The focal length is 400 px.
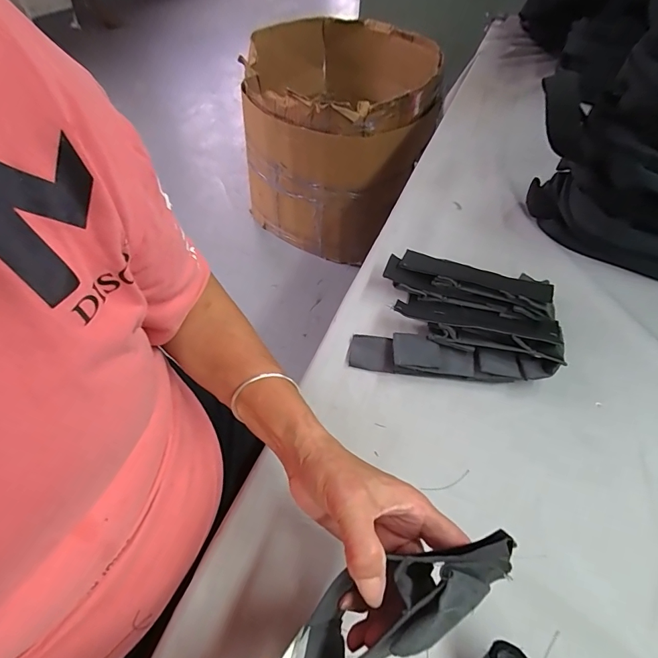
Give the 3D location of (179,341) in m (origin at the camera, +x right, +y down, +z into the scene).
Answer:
(-0.131, 0.012, 0.354)

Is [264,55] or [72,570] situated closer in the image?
[72,570]

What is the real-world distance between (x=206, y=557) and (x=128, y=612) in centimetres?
6.5

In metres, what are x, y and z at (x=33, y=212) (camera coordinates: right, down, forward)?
(-0.128, -0.050, 0.180)

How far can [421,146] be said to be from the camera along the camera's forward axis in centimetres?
140.6

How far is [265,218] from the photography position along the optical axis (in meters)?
1.802

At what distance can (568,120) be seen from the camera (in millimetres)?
524

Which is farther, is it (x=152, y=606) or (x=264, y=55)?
(x=264, y=55)

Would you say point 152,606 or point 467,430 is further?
point 467,430

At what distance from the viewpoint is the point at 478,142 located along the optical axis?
827 mm

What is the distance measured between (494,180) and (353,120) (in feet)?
2.367

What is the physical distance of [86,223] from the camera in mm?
198

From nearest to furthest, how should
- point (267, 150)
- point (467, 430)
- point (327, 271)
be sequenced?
point (467, 430)
point (267, 150)
point (327, 271)

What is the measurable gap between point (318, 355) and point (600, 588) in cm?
33.8

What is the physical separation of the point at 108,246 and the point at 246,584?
28.4 centimetres

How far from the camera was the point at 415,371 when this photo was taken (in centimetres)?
43.9

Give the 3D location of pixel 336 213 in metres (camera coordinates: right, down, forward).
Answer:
(0.033, -0.450, 1.566)

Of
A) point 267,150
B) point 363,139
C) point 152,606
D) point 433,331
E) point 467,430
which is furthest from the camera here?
point 267,150

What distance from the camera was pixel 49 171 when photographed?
182mm

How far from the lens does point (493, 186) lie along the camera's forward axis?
2.380ft

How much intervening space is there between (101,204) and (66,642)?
0.952 feet

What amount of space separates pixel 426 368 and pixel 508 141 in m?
0.577

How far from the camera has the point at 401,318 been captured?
0.507 metres
